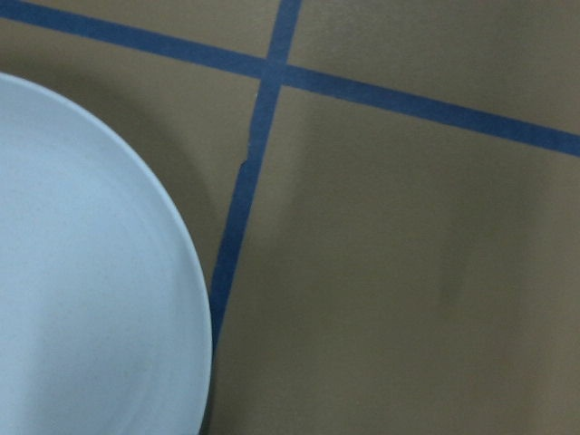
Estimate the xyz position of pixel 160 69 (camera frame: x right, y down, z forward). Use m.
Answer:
(-0.061, -0.069, 0.197)

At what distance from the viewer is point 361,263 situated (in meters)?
0.199

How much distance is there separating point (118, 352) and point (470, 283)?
16.8 cm

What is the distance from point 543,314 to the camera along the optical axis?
200 mm

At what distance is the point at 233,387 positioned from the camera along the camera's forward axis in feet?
0.655

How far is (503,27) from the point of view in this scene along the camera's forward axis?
0.198m

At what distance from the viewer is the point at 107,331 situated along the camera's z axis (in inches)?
7.62

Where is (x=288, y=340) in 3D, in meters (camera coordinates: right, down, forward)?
(-0.001, 0.059, 0.199)

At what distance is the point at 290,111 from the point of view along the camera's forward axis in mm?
198

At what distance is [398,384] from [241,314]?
3.23 inches

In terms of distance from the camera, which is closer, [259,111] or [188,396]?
[188,396]

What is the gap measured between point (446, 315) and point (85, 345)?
17.0 centimetres

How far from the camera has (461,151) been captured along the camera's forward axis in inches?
7.81

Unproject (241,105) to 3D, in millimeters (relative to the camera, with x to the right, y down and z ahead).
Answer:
(-23, -52, 198)

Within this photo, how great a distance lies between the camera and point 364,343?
0.654 ft

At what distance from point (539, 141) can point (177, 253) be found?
6.89 inches

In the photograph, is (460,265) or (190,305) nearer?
(190,305)

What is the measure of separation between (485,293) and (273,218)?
0.107m

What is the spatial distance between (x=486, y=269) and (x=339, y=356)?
0.266ft

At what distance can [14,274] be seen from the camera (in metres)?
0.194
